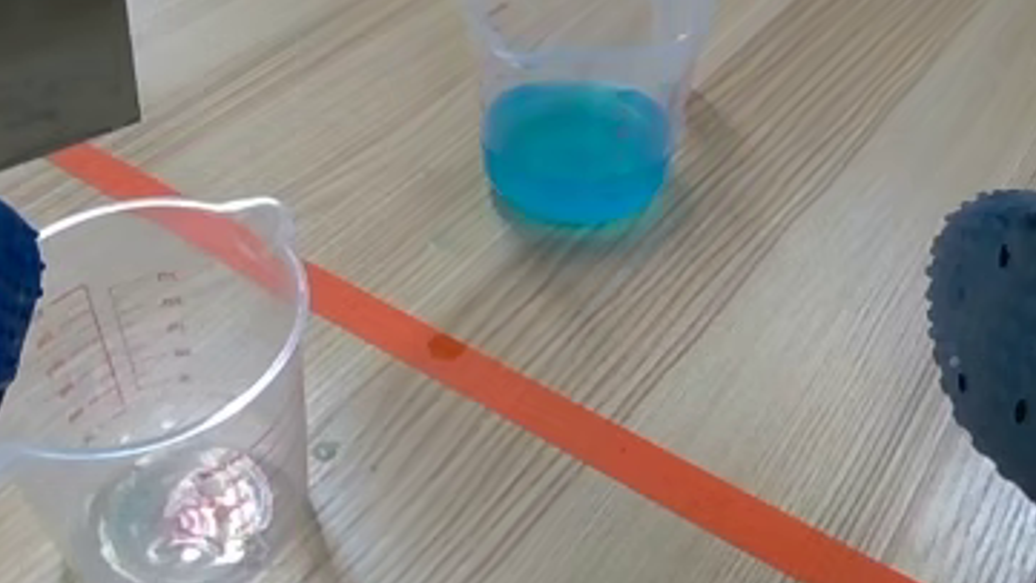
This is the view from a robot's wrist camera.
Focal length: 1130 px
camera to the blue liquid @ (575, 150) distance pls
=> Approximately 0.425 m.
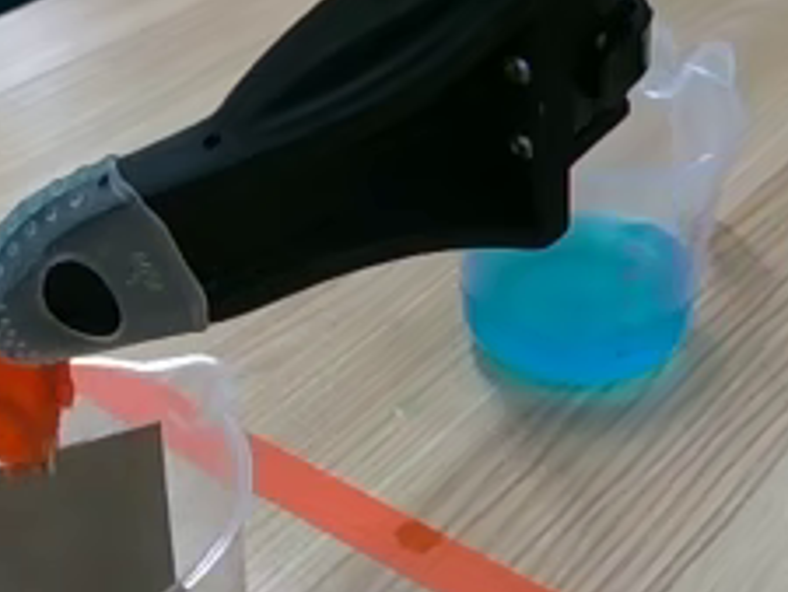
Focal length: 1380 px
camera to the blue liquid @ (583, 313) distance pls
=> Approximately 0.429 m.
